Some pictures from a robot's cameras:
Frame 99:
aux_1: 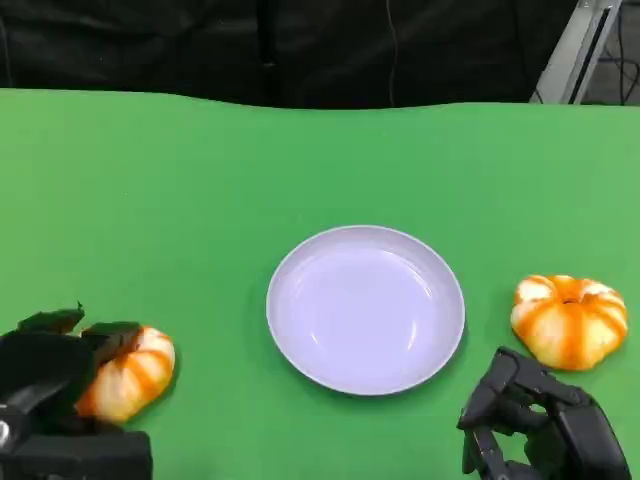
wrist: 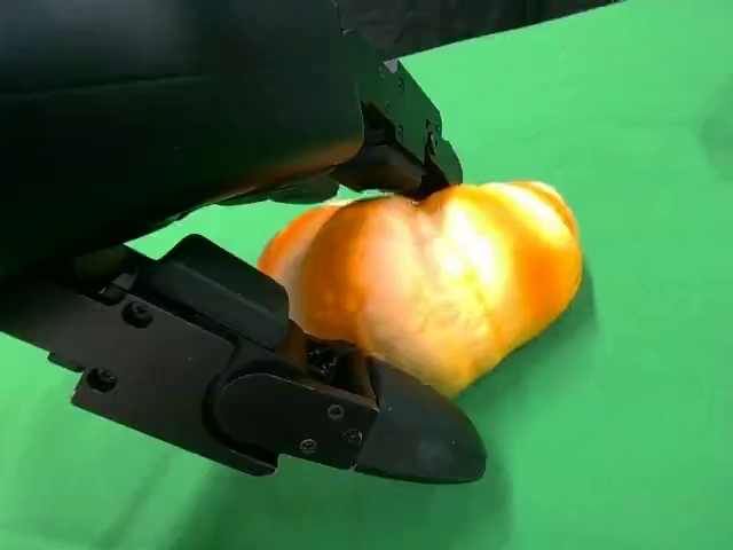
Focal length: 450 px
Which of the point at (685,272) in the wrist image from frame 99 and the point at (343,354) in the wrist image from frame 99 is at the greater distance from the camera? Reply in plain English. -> The point at (685,272) in the wrist image from frame 99, I'd say.
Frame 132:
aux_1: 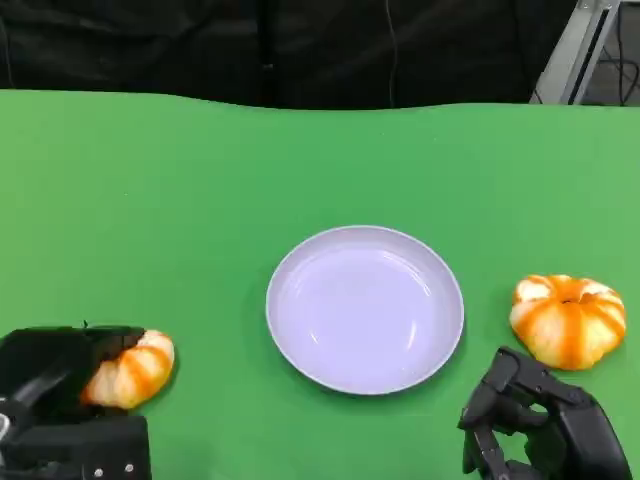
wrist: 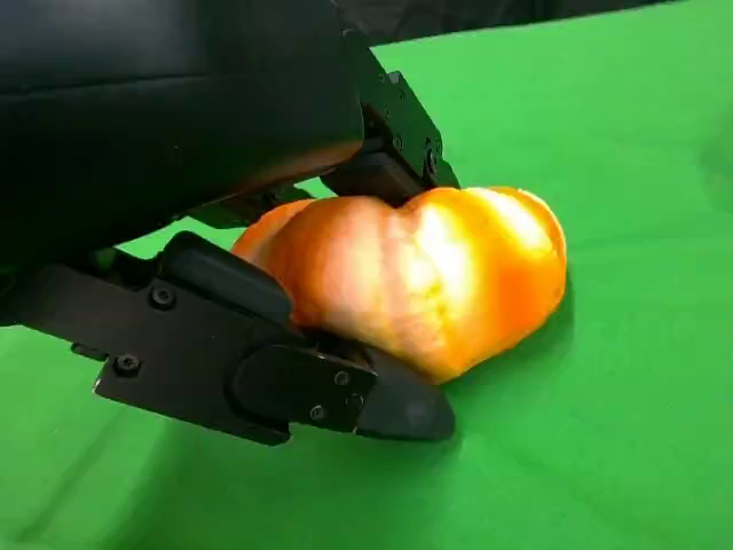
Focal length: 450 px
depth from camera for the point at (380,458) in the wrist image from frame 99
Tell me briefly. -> About 8.9 centimetres from the camera.
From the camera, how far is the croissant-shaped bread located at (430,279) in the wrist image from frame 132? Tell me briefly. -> Depth: 11.2 centimetres.
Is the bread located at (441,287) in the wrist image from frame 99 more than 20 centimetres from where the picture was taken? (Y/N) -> N
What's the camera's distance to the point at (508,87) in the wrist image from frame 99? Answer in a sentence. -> It's about 31.7 centimetres away.
